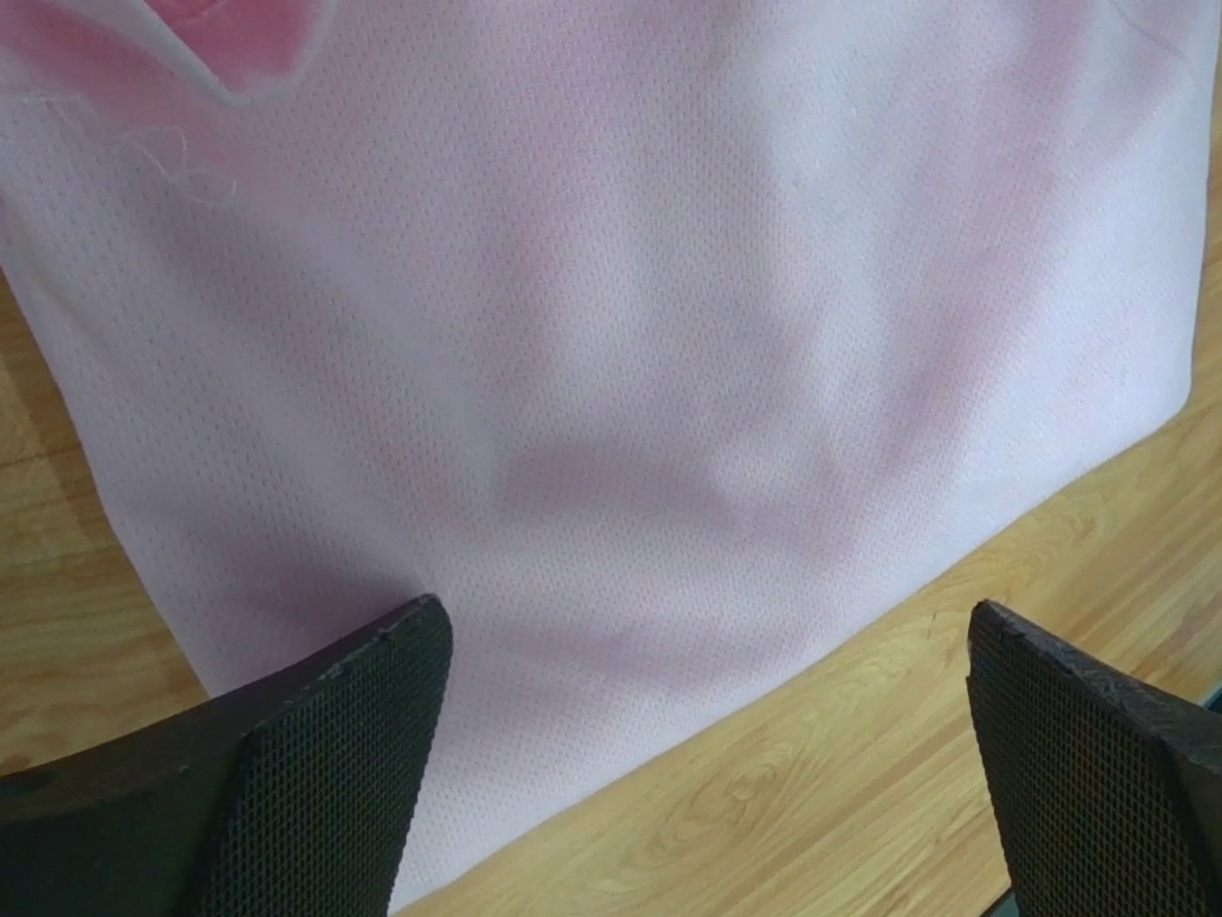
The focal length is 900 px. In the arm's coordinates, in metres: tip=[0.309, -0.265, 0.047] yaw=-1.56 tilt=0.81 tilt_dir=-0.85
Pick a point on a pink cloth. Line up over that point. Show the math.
Pink cloth: pixel (590, 314)
Spot straight below the gripper: (625, 571)
Error right in the picture ≈ -0.004 m
Error up in the picture ≈ 0.048 m
Picture right, in the arm's axes = (cos(yaw), sin(yaw)) = (cos(-1.56), sin(-1.56)) = (0.011, -1.000)
Picture up, in the arm's axes = (-sin(yaw), cos(yaw)) = (1.000, 0.011)
Move = error right × picture right + error up × picture up = -0.004 × (0.011, -1.000) + 0.048 × (1.000, 0.011) = (0.048, 0.005) m
Goal = tip + move = (0.309, -0.265) + (0.048, 0.005) = (0.357, -0.260) m
Distance to move = √(0.048² + 0.005²) = 0.048 m
Lined up before moving (within 0.02 m)? 0.048 ≥ 0.02, so no
